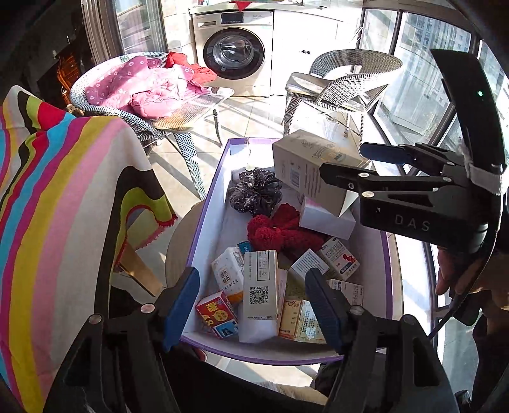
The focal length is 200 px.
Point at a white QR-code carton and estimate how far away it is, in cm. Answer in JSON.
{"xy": [258, 303], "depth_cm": 21.7}
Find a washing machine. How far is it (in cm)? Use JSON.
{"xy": [234, 52], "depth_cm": 124.6}
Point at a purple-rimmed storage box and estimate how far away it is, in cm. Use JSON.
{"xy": [207, 246], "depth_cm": 26.7}
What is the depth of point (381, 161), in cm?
16.0
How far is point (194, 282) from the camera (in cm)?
10.3
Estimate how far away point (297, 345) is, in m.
0.22
